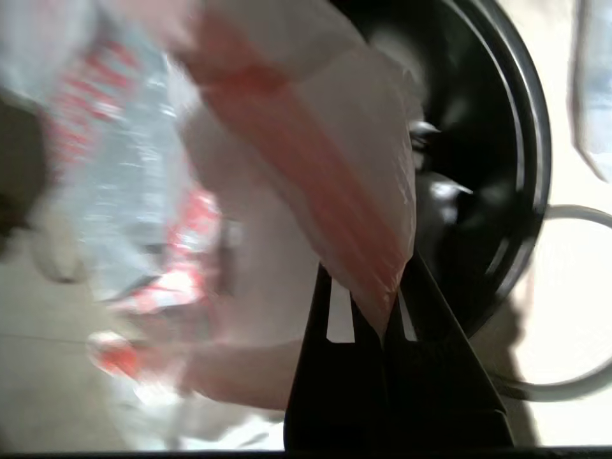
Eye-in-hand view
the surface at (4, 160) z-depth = 50.8 cm
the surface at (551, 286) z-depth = 45.1 cm
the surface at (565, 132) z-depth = 40.2 cm
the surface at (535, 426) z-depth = 50.7 cm
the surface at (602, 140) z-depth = 36.0 cm
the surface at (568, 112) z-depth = 39.4 cm
